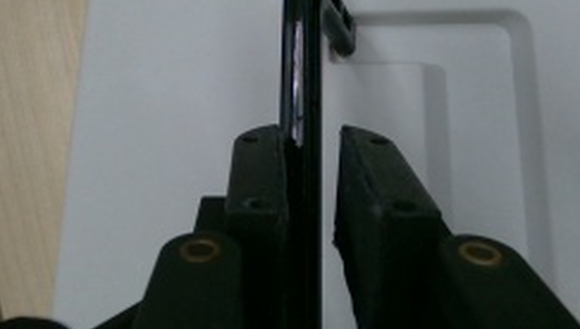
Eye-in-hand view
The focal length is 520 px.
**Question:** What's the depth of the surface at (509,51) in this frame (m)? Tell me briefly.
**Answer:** The surface at (509,51) sits 0.157 metres from the camera.

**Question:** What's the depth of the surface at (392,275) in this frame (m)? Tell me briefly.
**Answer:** The surface at (392,275) sits 0.077 metres from the camera.

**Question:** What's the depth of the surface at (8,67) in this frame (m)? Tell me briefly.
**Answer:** The surface at (8,67) sits 0.195 metres from the camera.

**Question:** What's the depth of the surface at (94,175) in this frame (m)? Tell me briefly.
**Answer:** The surface at (94,175) sits 0.156 metres from the camera.

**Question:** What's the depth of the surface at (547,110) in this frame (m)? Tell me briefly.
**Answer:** The surface at (547,110) sits 0.152 metres from the camera.

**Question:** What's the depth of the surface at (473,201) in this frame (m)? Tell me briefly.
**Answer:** The surface at (473,201) sits 0.151 metres from the camera.

